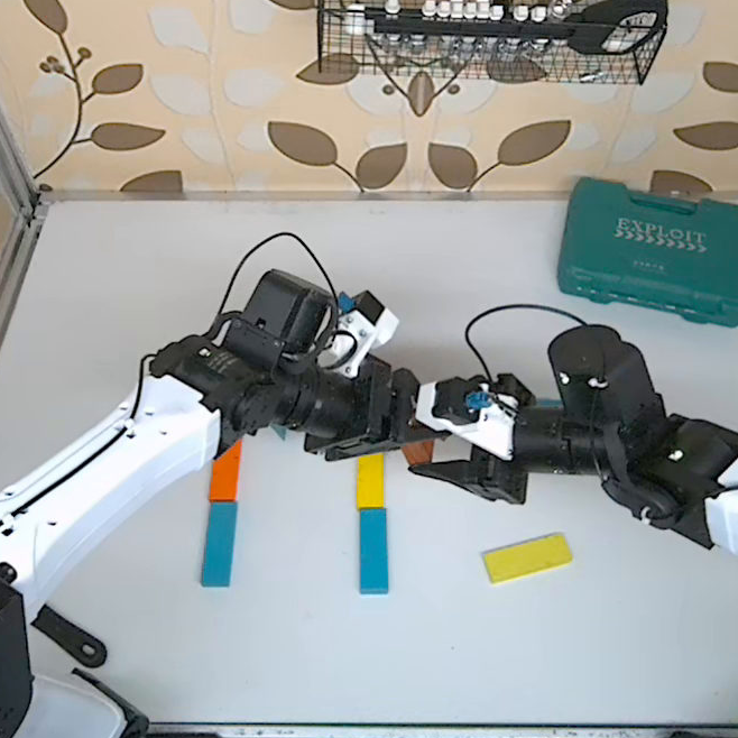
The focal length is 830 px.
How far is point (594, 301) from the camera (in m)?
1.090
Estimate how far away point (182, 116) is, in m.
1.154
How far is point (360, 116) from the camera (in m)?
1.151
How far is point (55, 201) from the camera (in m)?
1.245
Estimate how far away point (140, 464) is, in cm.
51.8
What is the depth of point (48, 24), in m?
1.049
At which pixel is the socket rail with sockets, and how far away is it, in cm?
(467, 22), 83.5 cm
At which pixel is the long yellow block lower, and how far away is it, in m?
(531, 556), 0.891 m
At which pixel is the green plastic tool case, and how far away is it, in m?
(618, 246), 1.110 m
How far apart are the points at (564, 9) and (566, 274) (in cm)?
38.7
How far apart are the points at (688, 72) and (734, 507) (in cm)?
70.8
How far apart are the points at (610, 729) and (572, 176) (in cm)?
72.8
